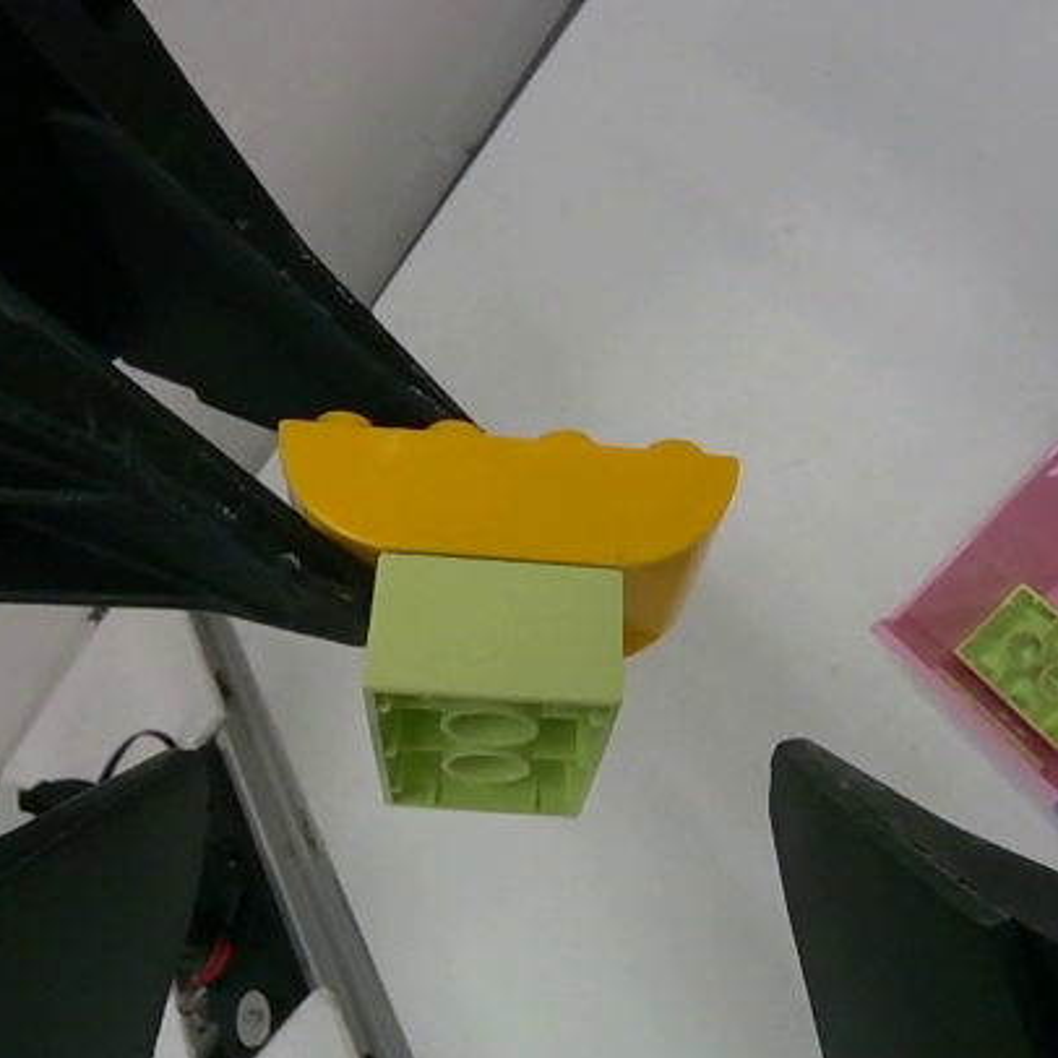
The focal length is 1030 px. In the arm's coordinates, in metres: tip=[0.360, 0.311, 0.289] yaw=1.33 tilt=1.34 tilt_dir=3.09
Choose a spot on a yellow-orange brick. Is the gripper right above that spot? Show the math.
Yellow-orange brick: at (514, 501)
Going straight down, the gripper lands at: (487, 765)
Offset right in the image: about 0.020 m
Offset up in the image: about 0.030 m
Image right, in the arm's axes = (cos(yaw), sin(yaw)) = (cos(1.33), sin(1.33)) = (0.238, 0.971)
Image up, in the arm's axes = (-sin(yaw), cos(yaw)) = (-0.971, 0.238)
Move = offset right * image right + offset up * image up = 0.020 * (0.238, 0.971) + 0.030 * (-0.971, 0.238) = (-0.024, 0.027) m
Goal = tip + move = (0.360, 0.311) + (-0.024, 0.027) = (0.336, 0.338) m
Length of the move = sqrt((-0.024)^2 + 0.027^2) = 0.036 m
Lined up (within 0.02 m)? 0.036 >= 0.02, so no
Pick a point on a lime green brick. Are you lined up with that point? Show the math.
Lime green brick: at (496, 684)
Going straight down, the gripper lands at: (487, 765)
Offset right in the image: about 0.019 m
Offset up in the image: about 0.004 m
Image right, in the arm's axes = (cos(yaw), sin(yaw)) = (cos(1.33), sin(1.33)) = (0.238, 0.971)
Image up, in the arm's axes = (-sin(yaw), cos(yaw)) = (-0.971, 0.238)
Move = offset right * image right + offset up * image up = 0.019 * (0.238, 0.971) + 0.004 * (-0.971, 0.238) = (0.001, 0.019) m
Goal = tip + move = (0.360, 0.311) + (0.001, 0.019) = (0.361, 0.330) m
Length of the move = sqrt(0.001^2 + 0.019^2) = 0.019 m
Lined up (within 0.02 m)? 0.019 < 0.02, so yes
